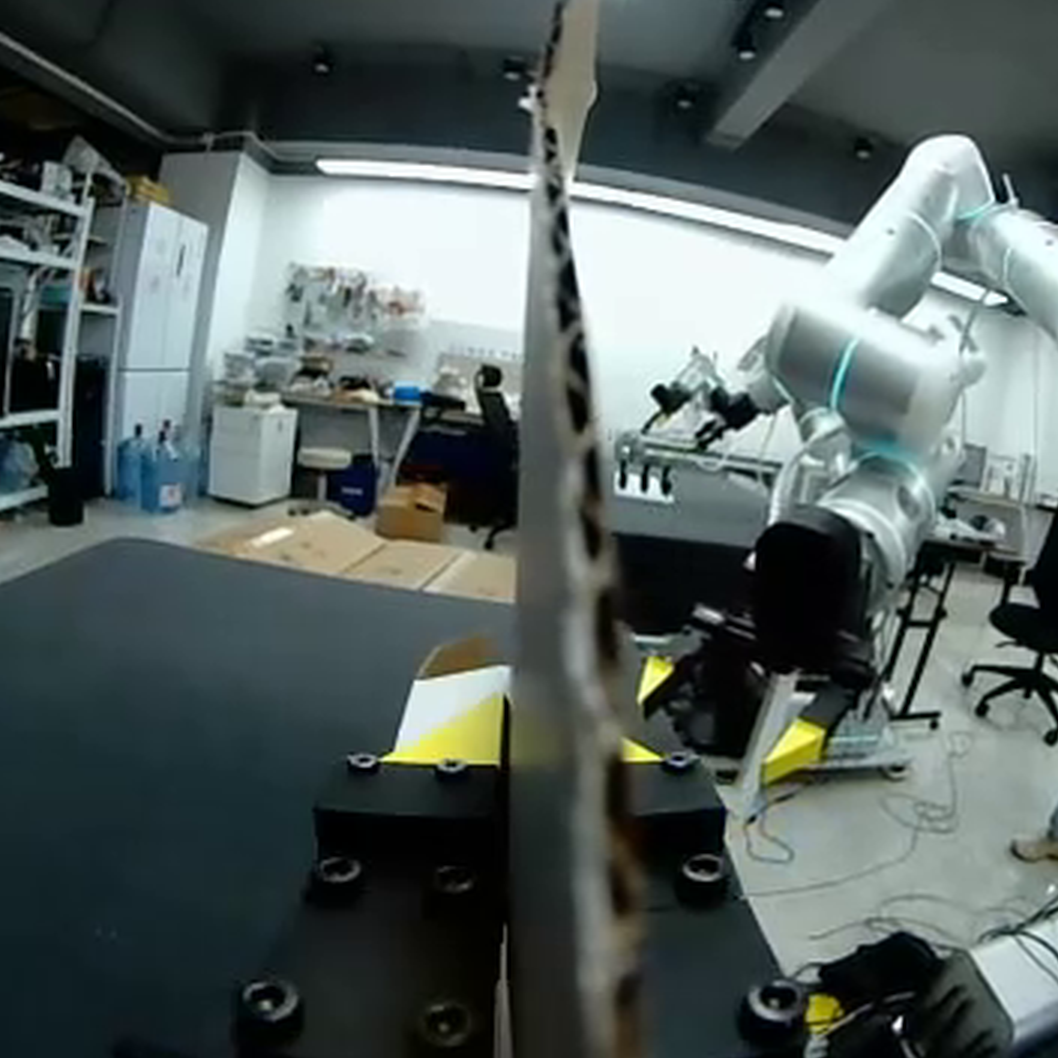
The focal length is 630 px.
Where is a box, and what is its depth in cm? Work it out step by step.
Position in the image: (406, 564)
Opposite edges: (352, 566), (445, 566)
Size in pixels = 445 - 352 = 93 px
Physical size ≈ 23.0 cm
Distance = focal length · physical size / size in pixels = 630 · 23.0 / 93 = 155.8 cm
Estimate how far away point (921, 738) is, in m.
1.845
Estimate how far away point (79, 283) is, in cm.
296.9
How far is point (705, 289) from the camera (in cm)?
479.7
